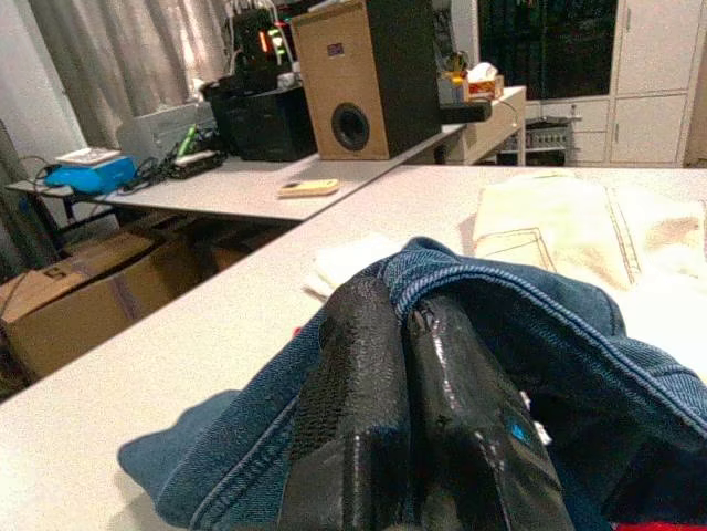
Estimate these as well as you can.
Query: What's the range from the camera to pixel (410, 404)? Answer in metres. A rough figure will do.
Result: About 0.07 m
Query: Is it pixel (223, 486) or pixel (655, 383) that's closer to the camera?
Result: Pixel (655, 383)
Query: Find the distance between pixel (435, 513) and the camera. Answer in metres. A rough figure will do.
Result: About 0.06 m
Query: What's the distance from my viewpoint to pixel (88, 261)? Answer in metres. A rough figure will do.
Result: About 1.26 m
Query: How far away does pixel (125, 408) sit from the point where this was shot? Answer in metres. A rough figure will do.
Result: About 0.42 m
Query: distance from camera to pixel (125, 278)? Answer in metres. A rough figure will do.
Result: About 1.17 m
